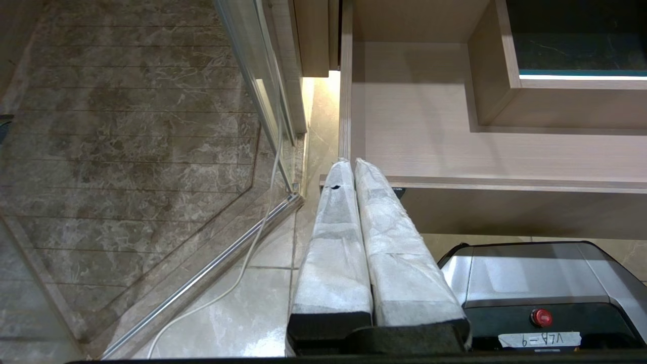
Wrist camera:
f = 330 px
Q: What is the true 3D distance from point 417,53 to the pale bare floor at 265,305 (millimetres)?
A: That's roughly 649 millimetres.
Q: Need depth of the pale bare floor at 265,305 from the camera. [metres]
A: Approximately 0.761 metres.
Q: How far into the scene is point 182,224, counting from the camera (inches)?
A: Somewhere near 31.8 inches.
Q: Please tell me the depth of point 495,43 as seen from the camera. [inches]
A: The depth is 21.8 inches.
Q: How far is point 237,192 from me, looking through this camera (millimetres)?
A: About 850 millimetres.
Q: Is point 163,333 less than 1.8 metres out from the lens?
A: Yes
